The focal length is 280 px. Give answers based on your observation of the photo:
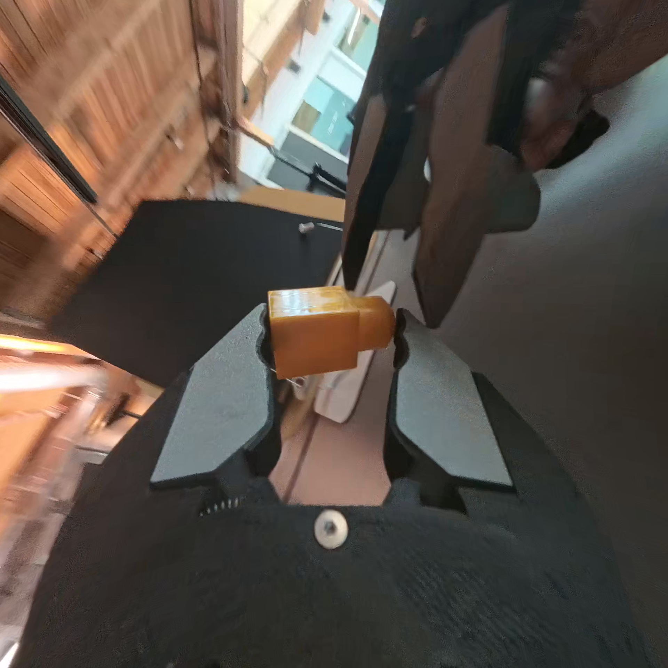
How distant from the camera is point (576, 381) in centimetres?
14.5

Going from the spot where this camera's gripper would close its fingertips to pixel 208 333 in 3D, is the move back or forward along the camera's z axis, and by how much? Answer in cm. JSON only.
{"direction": "forward", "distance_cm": 20.3}

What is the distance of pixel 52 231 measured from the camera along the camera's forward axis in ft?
10.705

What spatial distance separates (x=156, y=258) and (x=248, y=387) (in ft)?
1.484

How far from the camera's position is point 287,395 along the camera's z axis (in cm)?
30.9

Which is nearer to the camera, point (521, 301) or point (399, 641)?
point (399, 641)

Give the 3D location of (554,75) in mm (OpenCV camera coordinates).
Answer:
(95, -111, 121)

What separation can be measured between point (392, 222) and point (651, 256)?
0.426 ft

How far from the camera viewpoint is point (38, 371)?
2779mm

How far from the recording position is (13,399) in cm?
369.7

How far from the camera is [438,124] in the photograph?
10.4cm

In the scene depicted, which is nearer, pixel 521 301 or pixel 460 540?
pixel 460 540

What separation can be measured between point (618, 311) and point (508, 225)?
83 millimetres

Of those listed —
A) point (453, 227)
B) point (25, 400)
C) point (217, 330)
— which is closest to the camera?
point (453, 227)

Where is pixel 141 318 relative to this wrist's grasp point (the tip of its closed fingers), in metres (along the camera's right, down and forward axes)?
(-0.268, -0.007, 0.238)

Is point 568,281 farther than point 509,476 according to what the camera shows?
Yes

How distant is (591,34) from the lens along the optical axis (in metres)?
0.116

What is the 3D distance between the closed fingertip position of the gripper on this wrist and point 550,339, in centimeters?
13.2

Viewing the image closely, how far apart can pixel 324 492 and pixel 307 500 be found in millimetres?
51

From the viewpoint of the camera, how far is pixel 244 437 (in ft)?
0.230

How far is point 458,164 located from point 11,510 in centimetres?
652.4

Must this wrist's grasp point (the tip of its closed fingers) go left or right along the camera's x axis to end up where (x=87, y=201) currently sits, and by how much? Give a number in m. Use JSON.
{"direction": "left", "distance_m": 2.669}

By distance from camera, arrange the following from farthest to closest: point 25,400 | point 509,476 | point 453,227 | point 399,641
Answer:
point 25,400, point 453,227, point 509,476, point 399,641

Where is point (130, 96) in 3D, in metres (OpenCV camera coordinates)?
(-2.505, -2.925, 3.453)

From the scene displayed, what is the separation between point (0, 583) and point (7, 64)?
6589 mm

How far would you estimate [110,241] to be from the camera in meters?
4.237

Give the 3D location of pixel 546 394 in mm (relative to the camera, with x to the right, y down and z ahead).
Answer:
(118, 34, 155)
